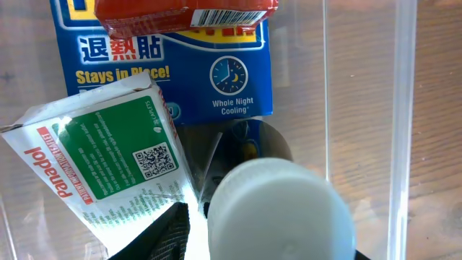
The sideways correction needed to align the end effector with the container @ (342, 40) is 8 cm to the right.
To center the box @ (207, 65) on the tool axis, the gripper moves 1 cm to the left and 5 cm up.
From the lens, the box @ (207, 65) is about 12 cm away.
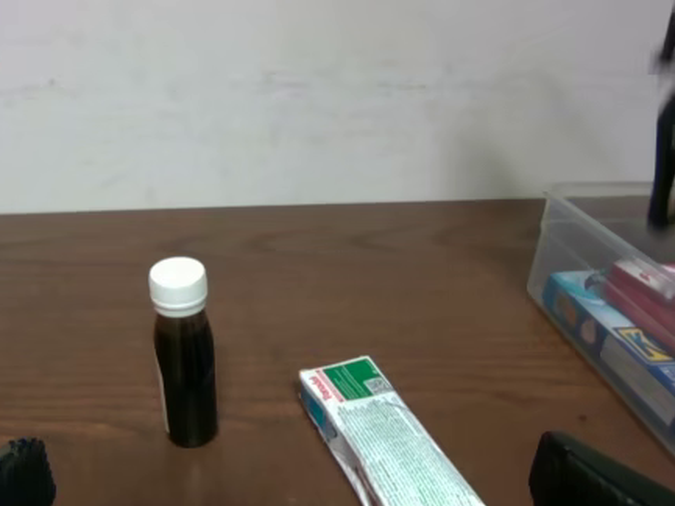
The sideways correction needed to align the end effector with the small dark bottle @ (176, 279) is 5 cm to the left.
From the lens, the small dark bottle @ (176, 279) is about 26 cm away.
